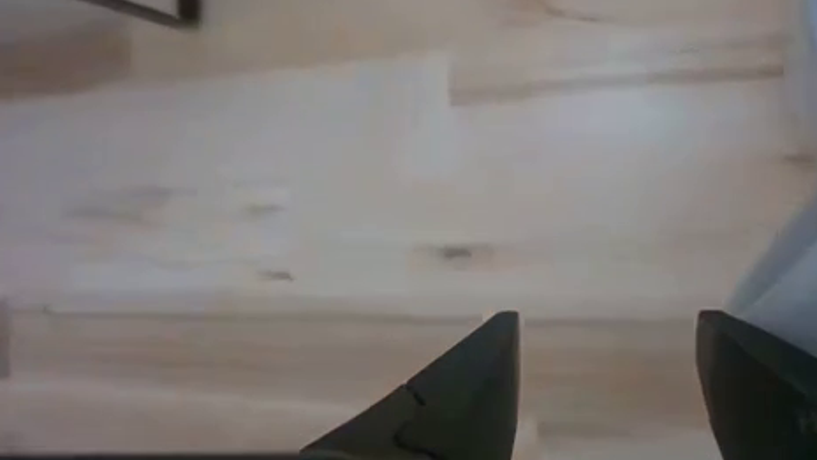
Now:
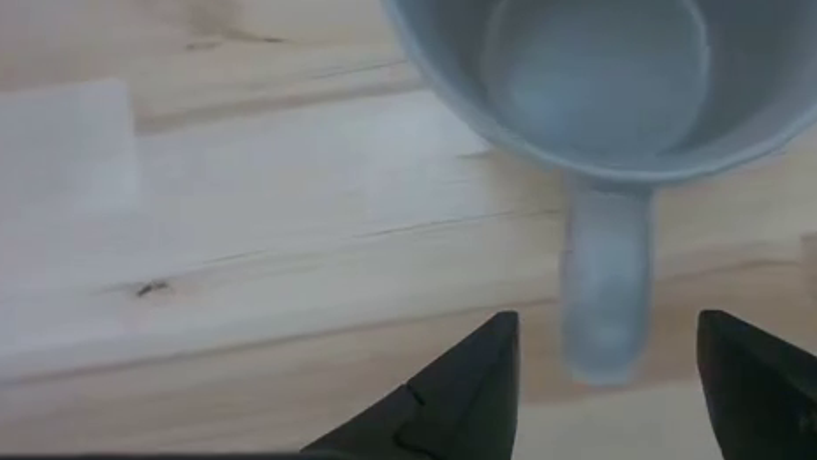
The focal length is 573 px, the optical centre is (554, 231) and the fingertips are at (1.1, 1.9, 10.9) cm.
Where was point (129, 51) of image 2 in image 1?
[452, 26]
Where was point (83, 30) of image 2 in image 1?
[414, 5]
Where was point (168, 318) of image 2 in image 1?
[465, 282]
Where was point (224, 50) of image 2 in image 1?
[541, 27]
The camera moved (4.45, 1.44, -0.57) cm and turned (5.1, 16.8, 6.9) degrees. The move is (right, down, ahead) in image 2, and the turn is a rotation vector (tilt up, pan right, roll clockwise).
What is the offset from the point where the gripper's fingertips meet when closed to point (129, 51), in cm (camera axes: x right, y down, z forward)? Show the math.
Match in image 1: (452, 26)
Lens distortion: small
Corrected for the turn = (452, 26) rotated by (-5.1, -16.8, -6.9) degrees = (245, 89)
Shift in x = 245 − 129 = 116 px
Pixels from centre = 245 − 554 = -309 px
Depth = (focal length × move right − pixels from centre × move ahead) ÷ shift = (573 × 4.45 − (-309) × (-0.57)) ÷ 116 = (2549.85 − 176.13) ÷ 116 = 2373.72 ÷ 116 = 20.5 cm
Right of the camera ≈ -15.5 cm
Down from the camera ≈ -6.5 cm
From the fingertips = (right, down, depth) − fingertips = (-15.5, -6.5, 20.5) − (1.1, 1.9, 10.9) = (-16.6, -8.4, 9.6) cm
Between the fingers? no
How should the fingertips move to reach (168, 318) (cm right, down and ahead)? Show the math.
Match in image 1: (465, 282)
Lens distortion: small
Corrected for the turn = (465, 282) rotated by (-5.1, -16.8, -6.9) degrees = (288, 364)
Shift in x = 288 − 168 = 120 px
Pixels from centre = 288 − 554 = -266 px
Depth = (focal length × move right − pixels from centre × move ahead) ÷ shift = (573 × 4.45 − (-266) × (-0.57)) ÷ 120 = (2549.85 − 151.62) ÷ 120 = 2398.23 ÷ 120 = 20.0 cm
Right of the camera ≈ -13.7 cm
Down from the camera ≈ 3.0 cm
From the fingertips = (right, down, depth) − fingertips = (-13.7, 3.0, 20.0) − (1.1, 1.9, 10.9) = (-14.8, 1.1, 9.1) cm
Between the fingers? no
